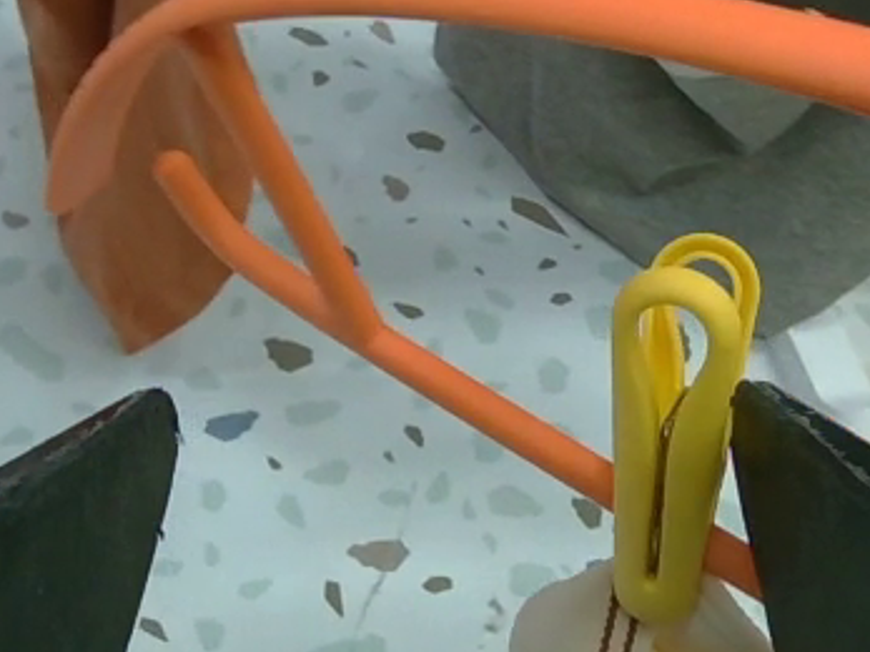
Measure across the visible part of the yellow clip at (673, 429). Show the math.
Actual span: about 1.6 cm
Edge pixels: (615, 418), (728, 440)
Apparent span = sqrt((728 - 615)^2 + (440 - 418)^2) = 115 px
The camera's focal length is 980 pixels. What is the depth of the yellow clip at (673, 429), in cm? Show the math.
Distance = focal length * actual span / apparent span = 980 * 1.6 / 115 = 13.6 cm
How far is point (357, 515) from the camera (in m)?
0.347
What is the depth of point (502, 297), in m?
0.434
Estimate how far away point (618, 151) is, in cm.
45.2
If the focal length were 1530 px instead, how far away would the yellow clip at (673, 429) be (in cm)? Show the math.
Distance = focal length * actual span / apparent span = 1530 * 1.6 / 115 = 21.3 cm
